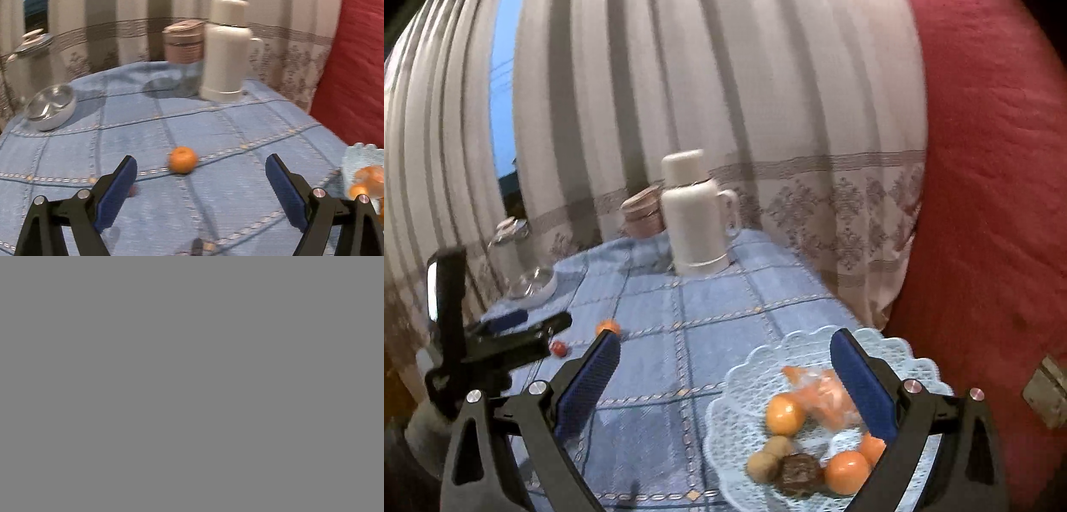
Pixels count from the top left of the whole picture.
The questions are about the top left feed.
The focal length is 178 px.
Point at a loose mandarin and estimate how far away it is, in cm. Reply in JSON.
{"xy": [183, 160], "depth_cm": 23.7}
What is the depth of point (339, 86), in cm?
85.7
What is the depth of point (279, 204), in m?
0.203
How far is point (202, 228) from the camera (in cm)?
17.7
